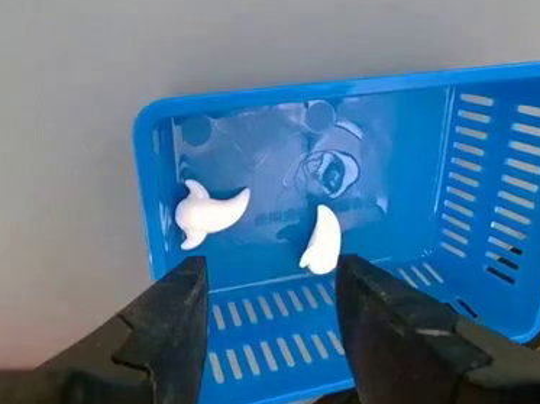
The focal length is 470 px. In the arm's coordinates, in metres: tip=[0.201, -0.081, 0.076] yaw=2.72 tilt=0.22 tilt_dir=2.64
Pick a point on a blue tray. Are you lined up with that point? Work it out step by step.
Blue tray: at (491, 190)
Where the gripper would land: (204, 173)
Gap right in the image ≈ 0.117 m
Gap up in the image ≈ -0.009 m
Image right, in the arm's axes = (cos(yaw), sin(yaw)) = (cos(2.72), sin(2.72)) = (-0.912, 0.409)
Image up, in the arm's axes = (-sin(yaw), cos(yaw)) = (-0.409, -0.912)
Move = gap right · image right + gap up · image up = 0.117 · (-0.912, 0.409) + (-0.009) · (-0.409, -0.912) = (-0.103, 0.056) m
Goal = tip + move = (0.201, -0.081) + (-0.103, 0.056) = (0.098, -0.025) m
Distance to move = √((-0.103)² + 0.056²) = 0.117 m
Lined up (within 0.02 m)? 0.117 ≥ 0.02, so no
